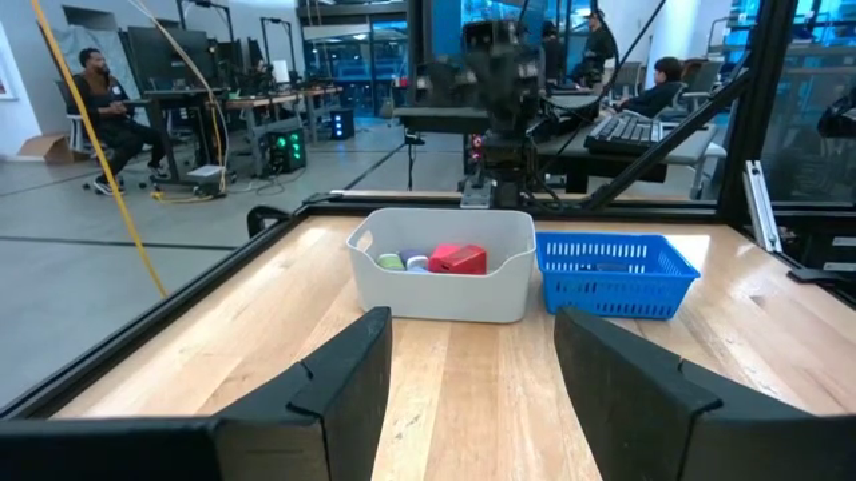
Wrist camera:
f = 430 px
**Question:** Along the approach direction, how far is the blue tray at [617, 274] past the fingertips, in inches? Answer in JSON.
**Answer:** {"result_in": 11.4}

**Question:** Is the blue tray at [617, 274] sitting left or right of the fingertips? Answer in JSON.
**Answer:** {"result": "right"}

